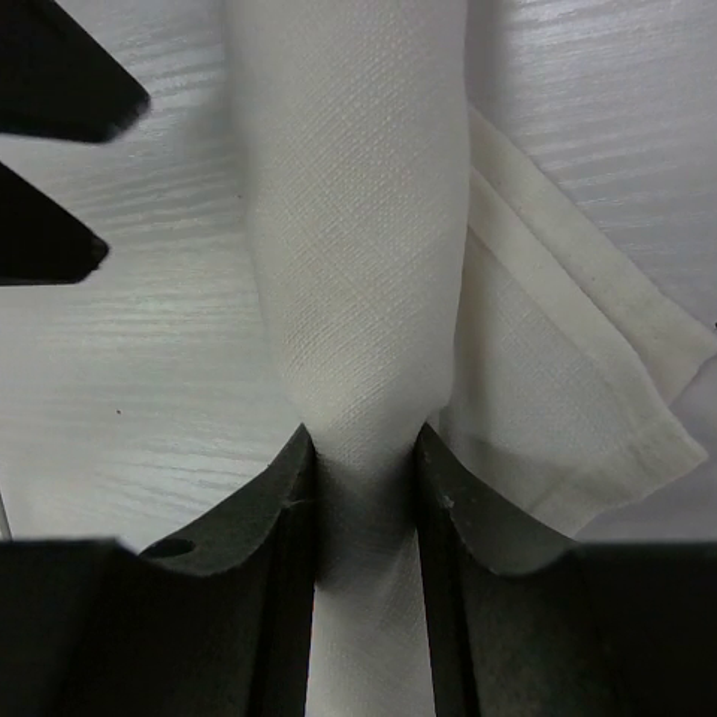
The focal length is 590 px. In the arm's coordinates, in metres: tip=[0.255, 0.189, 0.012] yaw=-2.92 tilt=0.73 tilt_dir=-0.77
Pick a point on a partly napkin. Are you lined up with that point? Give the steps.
Partly napkin: at (522, 336)
Spot straight below the gripper: (381, 429)
Error right in the image: about 0.035 m
Error up in the image: about 0.030 m
Image right, in the arm's axes = (cos(yaw), sin(yaw)) = (cos(-2.92), sin(-2.92)) = (-0.976, -0.220)
Image up, in the arm's axes = (-sin(yaw), cos(yaw)) = (0.220, -0.976)
Move = error right * image right + error up * image up = 0.035 * (-0.976, -0.220) + 0.030 * (0.220, -0.976) = (-0.028, -0.037) m
Goal = tip + move = (0.255, 0.189) + (-0.028, -0.037) = (0.227, 0.152) m
Length of the move = sqrt((-0.028)^2 + (-0.037)^2) = 0.046 m
Lined up (within 0.02 m)? 0.046 >= 0.02, so no
